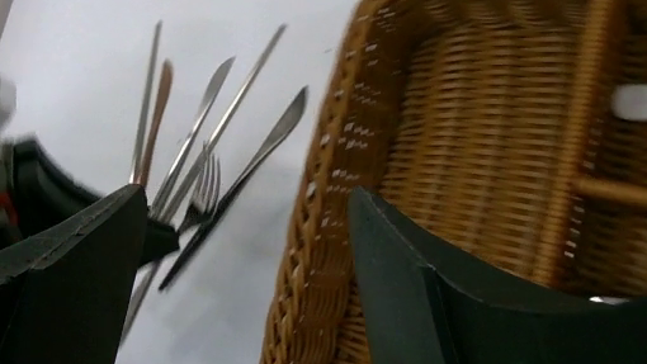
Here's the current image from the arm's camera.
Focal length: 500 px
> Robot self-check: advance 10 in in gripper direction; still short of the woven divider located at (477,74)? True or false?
false
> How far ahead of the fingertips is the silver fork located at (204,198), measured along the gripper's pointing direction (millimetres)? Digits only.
146
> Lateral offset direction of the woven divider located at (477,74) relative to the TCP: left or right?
right
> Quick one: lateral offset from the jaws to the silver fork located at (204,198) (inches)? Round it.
left 2
